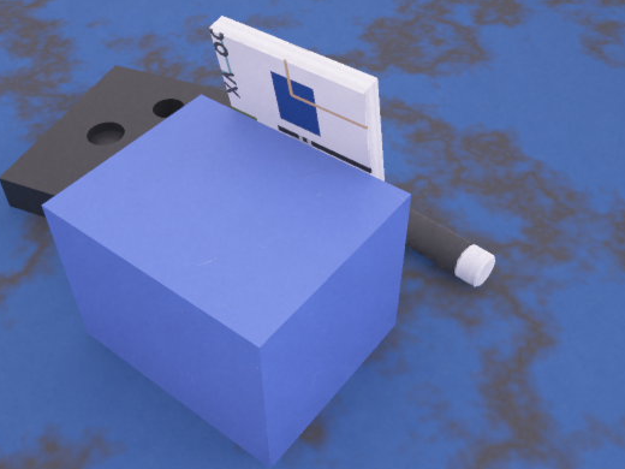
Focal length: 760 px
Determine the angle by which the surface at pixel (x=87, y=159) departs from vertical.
about 90 degrees
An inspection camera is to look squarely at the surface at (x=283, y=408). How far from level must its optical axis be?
about 0 degrees
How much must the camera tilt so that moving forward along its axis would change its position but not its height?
about 46 degrees
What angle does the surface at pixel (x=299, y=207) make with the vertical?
about 90 degrees
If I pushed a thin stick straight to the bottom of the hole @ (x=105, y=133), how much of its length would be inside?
about 0.2 in
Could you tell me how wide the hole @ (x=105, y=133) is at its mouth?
about 0.8 in
